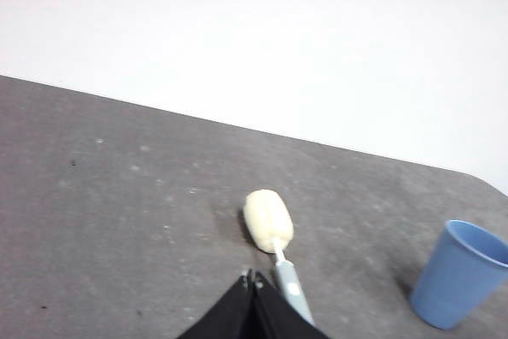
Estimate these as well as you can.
If the photo were rotated 180 degrees, which side of the grey handle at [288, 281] would the cup be on, left or right? left
If the two objects switched spots, which would shift right in the camera's view, the cup or the grey handle? the grey handle
